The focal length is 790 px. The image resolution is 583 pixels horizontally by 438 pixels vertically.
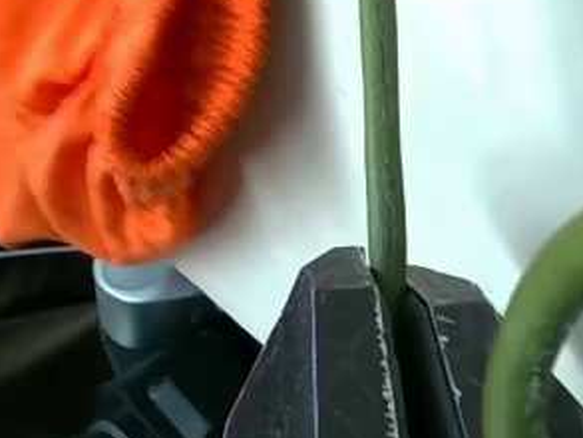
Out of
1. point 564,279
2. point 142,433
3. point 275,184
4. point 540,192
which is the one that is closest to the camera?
point 564,279

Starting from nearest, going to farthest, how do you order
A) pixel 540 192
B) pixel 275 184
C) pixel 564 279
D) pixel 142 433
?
pixel 564 279 < pixel 540 192 < pixel 275 184 < pixel 142 433

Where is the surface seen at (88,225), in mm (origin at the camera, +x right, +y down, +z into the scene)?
(-51, 2, 201)

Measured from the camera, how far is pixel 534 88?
0.110 meters

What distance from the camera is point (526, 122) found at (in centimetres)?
11.2

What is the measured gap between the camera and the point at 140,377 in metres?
0.387

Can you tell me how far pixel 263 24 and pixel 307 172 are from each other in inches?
1.12

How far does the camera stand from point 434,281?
0.082 m

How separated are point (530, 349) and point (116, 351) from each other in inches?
16.26

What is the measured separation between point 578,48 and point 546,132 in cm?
1.2

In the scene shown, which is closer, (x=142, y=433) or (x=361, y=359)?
(x=361, y=359)

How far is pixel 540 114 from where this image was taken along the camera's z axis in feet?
0.360

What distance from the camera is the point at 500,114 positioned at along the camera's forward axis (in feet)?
0.377

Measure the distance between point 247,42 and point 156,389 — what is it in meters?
0.261

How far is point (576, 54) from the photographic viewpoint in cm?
10.4

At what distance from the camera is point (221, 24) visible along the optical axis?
14.8 centimetres

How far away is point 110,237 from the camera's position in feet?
0.627

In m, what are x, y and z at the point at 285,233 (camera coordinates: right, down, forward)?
(-0.001, 0.003, 0.160)

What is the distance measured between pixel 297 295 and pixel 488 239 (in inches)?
2.08

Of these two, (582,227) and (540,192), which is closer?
(582,227)

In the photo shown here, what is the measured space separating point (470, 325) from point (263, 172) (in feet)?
0.311

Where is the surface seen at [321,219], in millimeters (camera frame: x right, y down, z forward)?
(6, 0, 152)
